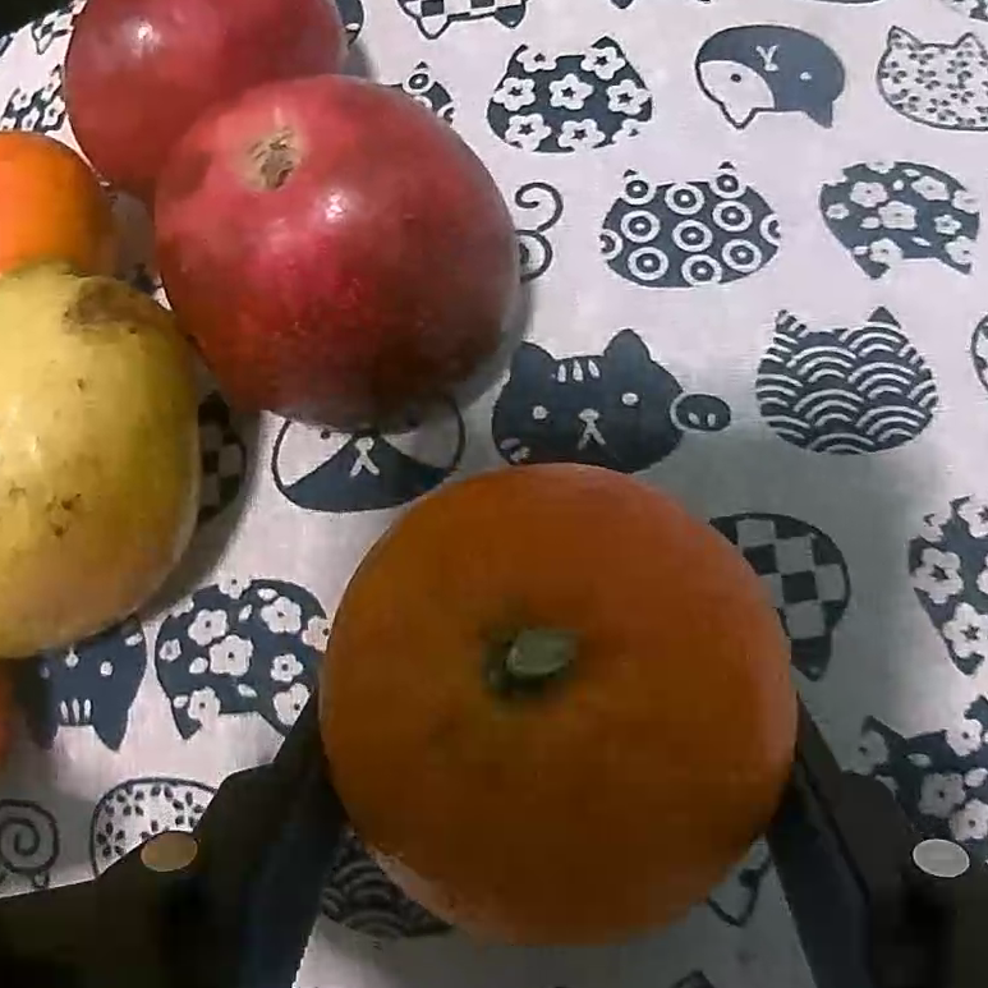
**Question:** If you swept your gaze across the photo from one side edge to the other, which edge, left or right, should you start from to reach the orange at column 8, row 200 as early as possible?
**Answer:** left

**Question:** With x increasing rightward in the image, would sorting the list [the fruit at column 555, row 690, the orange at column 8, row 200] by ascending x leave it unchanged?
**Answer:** no

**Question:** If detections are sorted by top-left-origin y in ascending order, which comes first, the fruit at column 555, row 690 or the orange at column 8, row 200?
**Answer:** the orange

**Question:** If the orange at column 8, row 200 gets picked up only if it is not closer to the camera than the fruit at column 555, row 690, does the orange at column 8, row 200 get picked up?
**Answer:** yes

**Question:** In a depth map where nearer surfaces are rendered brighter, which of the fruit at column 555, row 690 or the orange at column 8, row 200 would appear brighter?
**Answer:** the fruit

